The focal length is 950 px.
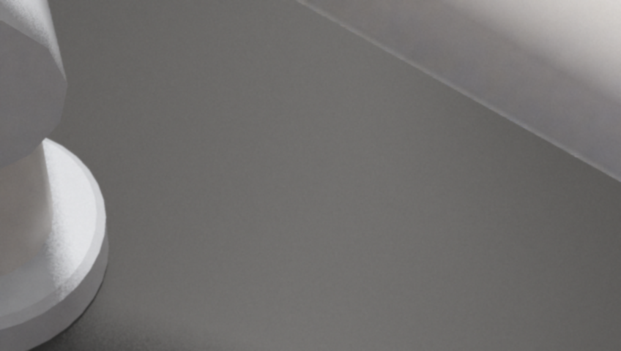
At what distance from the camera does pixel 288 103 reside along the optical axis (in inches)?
21.51

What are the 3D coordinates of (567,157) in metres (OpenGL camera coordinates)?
(0.148, 0.010, -0.548)

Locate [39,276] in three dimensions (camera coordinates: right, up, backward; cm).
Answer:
(-12.2, -4.5, -42.5)

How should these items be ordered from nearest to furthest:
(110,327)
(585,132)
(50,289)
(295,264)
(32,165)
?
(585,132) → (32,165) → (50,289) → (110,327) → (295,264)

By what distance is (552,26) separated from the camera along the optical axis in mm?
172

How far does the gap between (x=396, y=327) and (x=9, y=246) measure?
18.9cm

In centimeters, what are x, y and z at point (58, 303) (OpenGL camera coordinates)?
(-11.3, -5.7, -42.3)

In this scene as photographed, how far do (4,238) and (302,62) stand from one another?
0.744 ft

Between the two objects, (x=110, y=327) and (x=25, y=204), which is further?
(x=110, y=327)

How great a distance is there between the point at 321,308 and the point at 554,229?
0.461ft

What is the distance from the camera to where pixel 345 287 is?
481 mm

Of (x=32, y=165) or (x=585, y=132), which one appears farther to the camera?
(x=32, y=165)

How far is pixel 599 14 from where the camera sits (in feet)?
0.556

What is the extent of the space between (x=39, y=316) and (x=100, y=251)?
42 mm

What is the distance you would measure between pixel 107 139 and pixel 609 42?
381 mm

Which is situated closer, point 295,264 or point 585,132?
point 585,132

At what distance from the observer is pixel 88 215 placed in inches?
17.56

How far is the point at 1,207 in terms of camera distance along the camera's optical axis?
0.385 metres

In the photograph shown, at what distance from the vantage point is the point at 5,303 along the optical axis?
41.5 centimetres

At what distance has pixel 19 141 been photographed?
0.330 metres

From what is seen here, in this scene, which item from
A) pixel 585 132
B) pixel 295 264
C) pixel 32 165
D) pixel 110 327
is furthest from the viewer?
pixel 295 264

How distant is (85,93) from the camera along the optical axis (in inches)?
20.95

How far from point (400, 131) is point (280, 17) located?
0.108 metres
